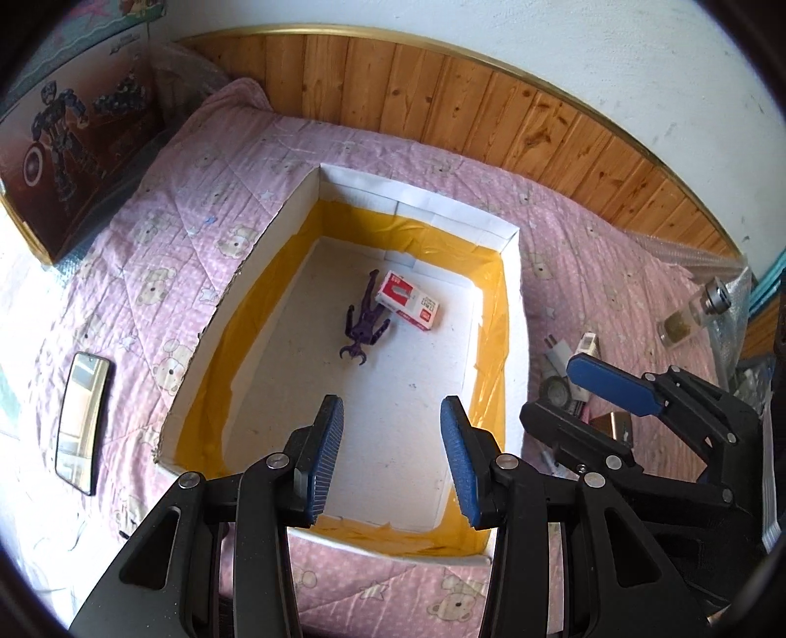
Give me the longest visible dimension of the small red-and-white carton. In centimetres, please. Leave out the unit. 7.2
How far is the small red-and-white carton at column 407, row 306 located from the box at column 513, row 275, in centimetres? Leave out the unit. 11.7
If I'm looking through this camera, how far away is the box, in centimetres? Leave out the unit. 27.0
